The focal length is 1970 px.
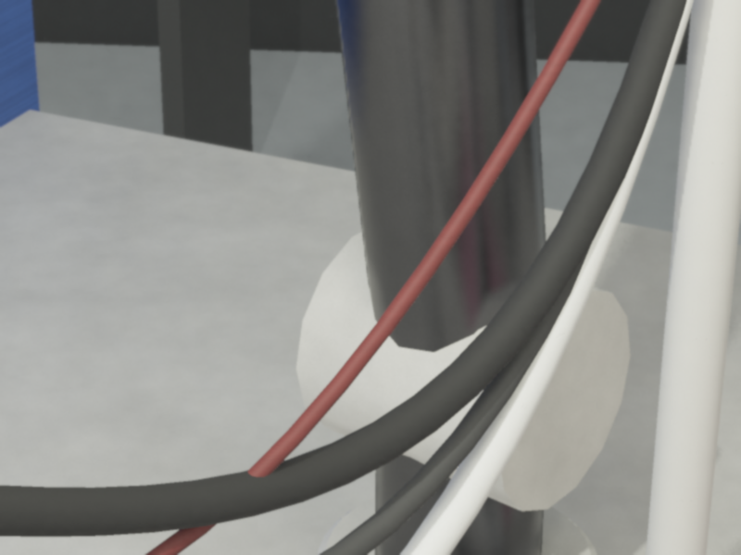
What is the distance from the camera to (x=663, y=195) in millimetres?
3182

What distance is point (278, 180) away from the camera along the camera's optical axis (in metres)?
1.305

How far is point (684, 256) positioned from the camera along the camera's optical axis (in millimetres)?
644

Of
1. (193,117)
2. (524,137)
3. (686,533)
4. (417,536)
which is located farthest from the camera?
(193,117)

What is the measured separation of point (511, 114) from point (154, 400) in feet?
1.263

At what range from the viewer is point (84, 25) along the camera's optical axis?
12.392 feet

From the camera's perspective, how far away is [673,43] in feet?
1.931

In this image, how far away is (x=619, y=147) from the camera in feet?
1.935

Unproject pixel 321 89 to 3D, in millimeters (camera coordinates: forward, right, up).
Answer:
(3591, -89, 343)

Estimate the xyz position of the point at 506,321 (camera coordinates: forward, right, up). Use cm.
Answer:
(58.3, 4.0, -1.3)

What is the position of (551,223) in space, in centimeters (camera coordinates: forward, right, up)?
(124.8, 11.5, 3.4)

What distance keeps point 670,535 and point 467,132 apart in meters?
0.162

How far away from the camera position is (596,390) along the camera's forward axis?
0.809 meters

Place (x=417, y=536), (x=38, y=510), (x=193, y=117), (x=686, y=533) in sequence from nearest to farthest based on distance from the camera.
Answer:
1. (x=38, y=510)
2. (x=417, y=536)
3. (x=686, y=533)
4. (x=193, y=117)

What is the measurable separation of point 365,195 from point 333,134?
8.712ft

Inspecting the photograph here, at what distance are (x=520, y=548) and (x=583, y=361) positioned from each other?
9.2 cm

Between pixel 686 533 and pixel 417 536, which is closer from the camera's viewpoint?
pixel 417 536

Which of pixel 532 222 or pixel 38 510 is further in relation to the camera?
pixel 532 222

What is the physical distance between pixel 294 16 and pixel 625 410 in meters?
2.764

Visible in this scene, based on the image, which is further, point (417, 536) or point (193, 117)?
point (193, 117)

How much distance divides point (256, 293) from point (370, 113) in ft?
1.461

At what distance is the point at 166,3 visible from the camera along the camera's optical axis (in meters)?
2.925

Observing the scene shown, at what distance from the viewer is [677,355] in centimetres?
66.0
